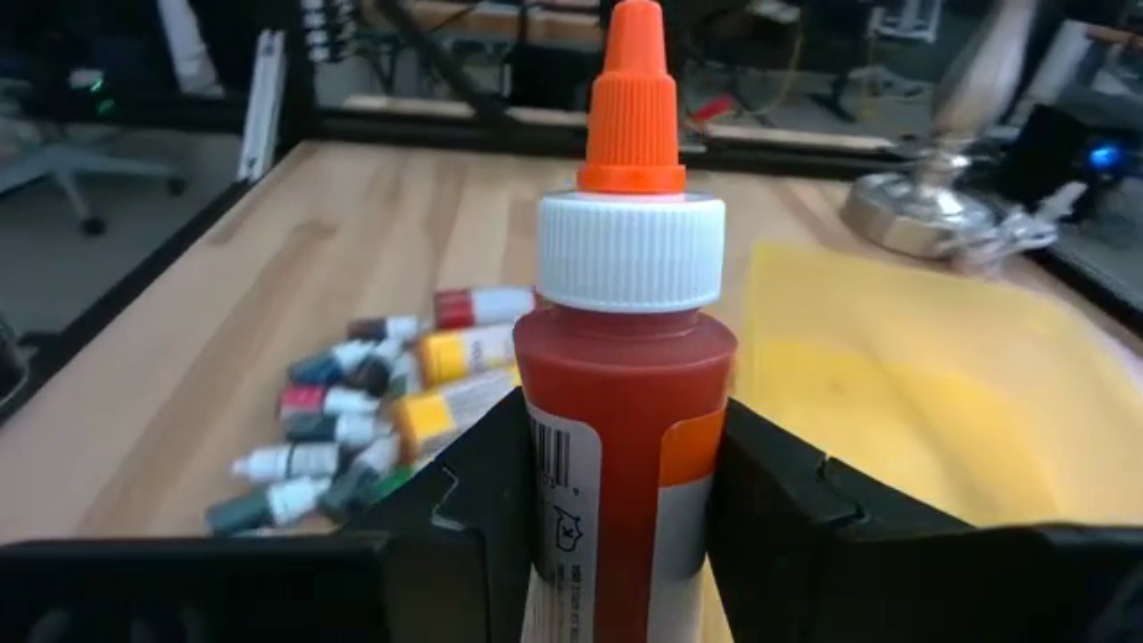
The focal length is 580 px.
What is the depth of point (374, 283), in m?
0.410
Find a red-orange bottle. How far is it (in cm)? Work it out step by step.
Pixel: (625, 356)
Edges: (518, 321), (717, 321)
Apparent size = 717 − 518 = 199 px
True size ≈ 2.9 cm
Distance from the camera = focal length × true size / apparent size = 580 × 2.9 / 199 = 8.5 cm
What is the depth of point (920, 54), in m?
4.440
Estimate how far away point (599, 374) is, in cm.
7.6
